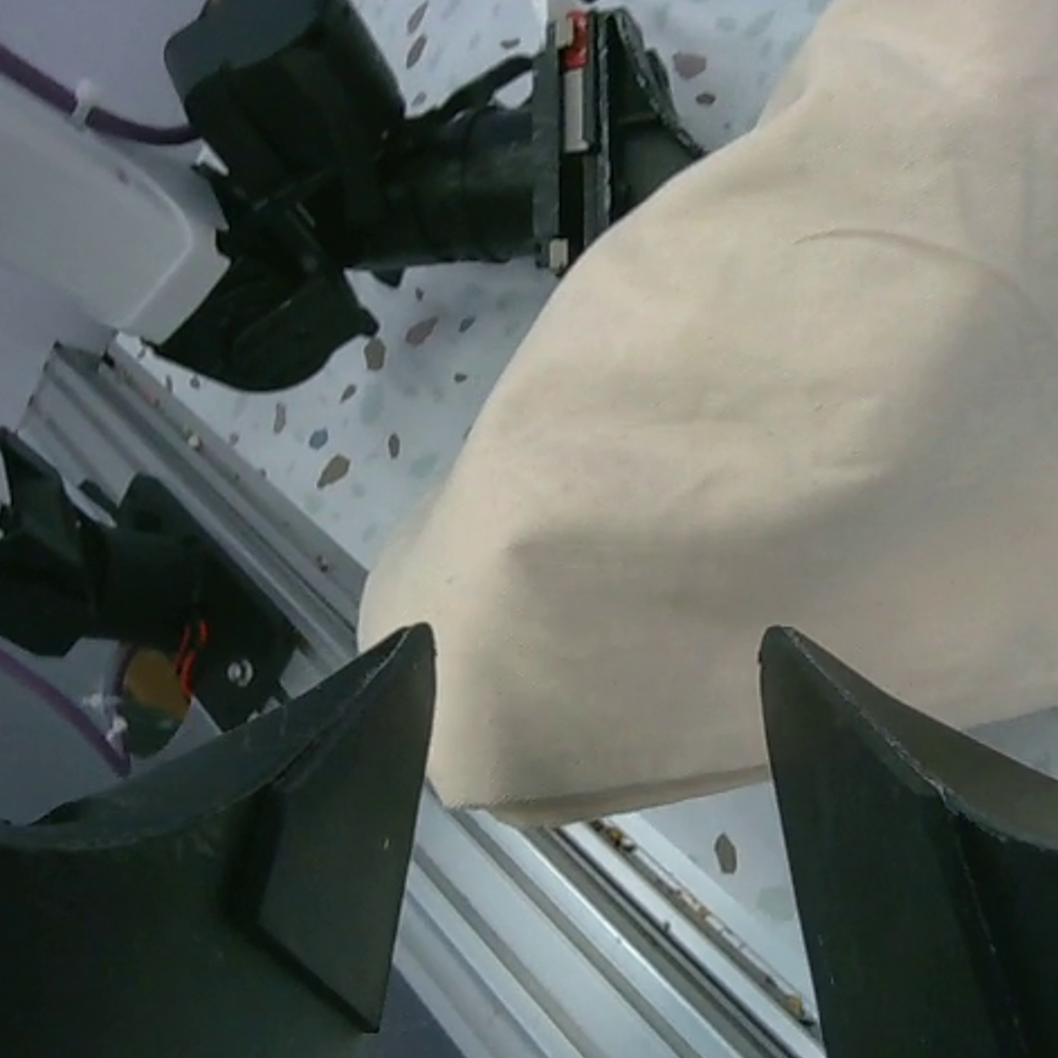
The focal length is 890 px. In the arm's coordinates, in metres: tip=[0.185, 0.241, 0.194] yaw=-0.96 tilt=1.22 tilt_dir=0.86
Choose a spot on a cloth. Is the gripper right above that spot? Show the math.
Cloth: pixel (928, 385)
Spot straight below the gripper: (700, 668)
Offset right in the image ≈ 0.049 m
Offset up in the image ≈ 0.051 m
Image right, in the arm's axes = (cos(yaw), sin(yaw)) = (cos(-0.96), sin(-0.96)) = (0.574, -0.819)
Image up, in the arm's axes = (-sin(yaw), cos(yaw)) = (0.819, 0.574)
Move = offset right × image right + offset up × image up = 0.049 × (0.574, -0.819) + 0.051 × (0.819, 0.574) = (0.070, -0.011) m
New position = tip + move = (0.185, 0.241) + (0.070, -0.011) = (0.255, 0.230) m
Distance to move = √(0.070² + (-0.011)²) = 0.071 m
Lined up (within 0.02 m)? 0.071 ≥ 0.02, so no
